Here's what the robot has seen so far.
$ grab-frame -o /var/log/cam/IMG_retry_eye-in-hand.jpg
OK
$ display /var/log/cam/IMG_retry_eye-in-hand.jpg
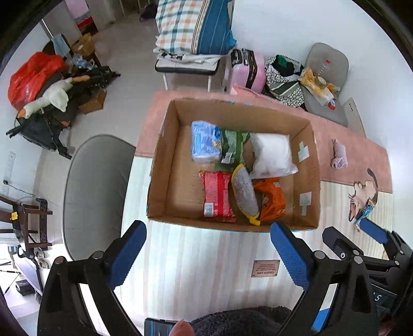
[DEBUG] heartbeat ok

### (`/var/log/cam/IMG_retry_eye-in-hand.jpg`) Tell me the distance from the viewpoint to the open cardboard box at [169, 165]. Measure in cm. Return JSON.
{"value_cm": 37.3}

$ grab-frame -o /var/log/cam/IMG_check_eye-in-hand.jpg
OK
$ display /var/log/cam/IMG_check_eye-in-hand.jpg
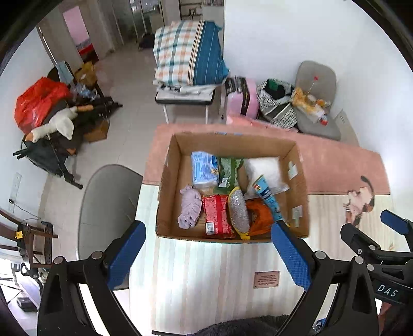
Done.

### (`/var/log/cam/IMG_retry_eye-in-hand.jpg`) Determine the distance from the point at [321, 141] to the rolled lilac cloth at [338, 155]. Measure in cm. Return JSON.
{"value_cm": 8.0}

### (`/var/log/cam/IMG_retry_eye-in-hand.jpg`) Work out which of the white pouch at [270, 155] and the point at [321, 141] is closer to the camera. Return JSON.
{"value": "white pouch at [270, 155]"}

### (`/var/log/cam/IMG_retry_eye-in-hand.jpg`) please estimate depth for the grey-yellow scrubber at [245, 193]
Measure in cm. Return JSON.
{"value_cm": 33.5}

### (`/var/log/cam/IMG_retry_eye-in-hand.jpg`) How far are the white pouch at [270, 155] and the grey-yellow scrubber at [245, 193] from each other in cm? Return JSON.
{"value_cm": 10.5}

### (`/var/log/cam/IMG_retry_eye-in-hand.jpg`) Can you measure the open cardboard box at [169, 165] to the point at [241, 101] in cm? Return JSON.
{"value_cm": 29.4}

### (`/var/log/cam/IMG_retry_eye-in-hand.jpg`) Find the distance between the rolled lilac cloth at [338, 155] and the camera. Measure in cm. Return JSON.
{"value_cm": 38.5}

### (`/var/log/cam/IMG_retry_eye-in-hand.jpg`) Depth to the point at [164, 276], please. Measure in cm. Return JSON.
{"value_cm": 33.4}

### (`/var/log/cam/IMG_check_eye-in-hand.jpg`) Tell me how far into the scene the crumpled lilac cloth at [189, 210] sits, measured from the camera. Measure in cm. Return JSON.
{"value_cm": 37.2}

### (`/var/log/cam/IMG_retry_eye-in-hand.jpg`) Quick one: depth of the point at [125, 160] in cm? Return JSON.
{"value_cm": 42.5}

